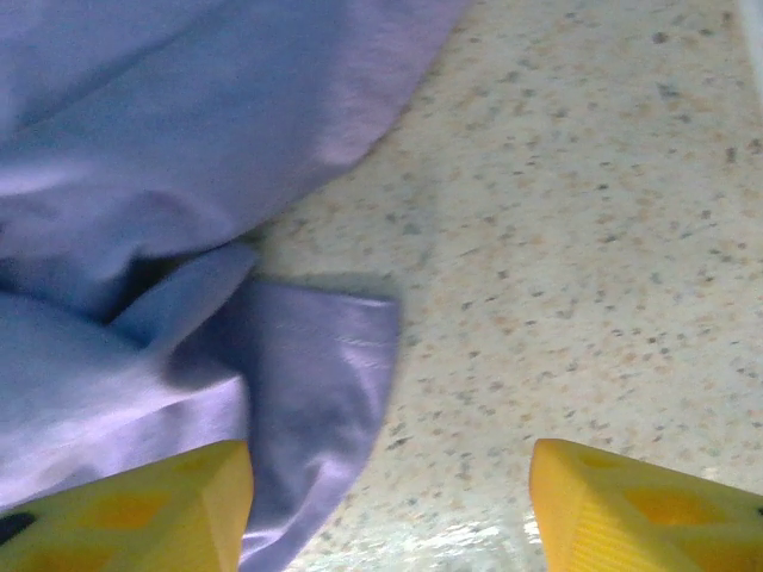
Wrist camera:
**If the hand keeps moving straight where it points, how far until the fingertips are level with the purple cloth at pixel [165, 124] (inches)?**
2.5 in

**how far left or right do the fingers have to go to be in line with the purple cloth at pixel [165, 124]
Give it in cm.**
6.0 cm left

